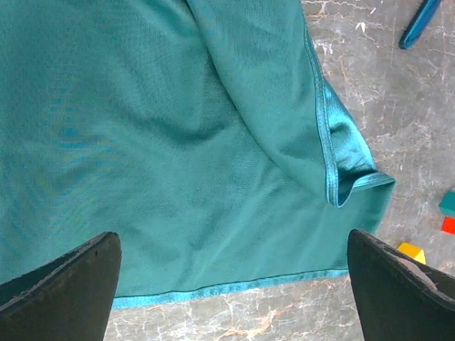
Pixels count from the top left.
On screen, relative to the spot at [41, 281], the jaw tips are higher.
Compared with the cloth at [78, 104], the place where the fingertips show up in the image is lower.
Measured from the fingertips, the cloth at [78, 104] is 0.136 meters away.
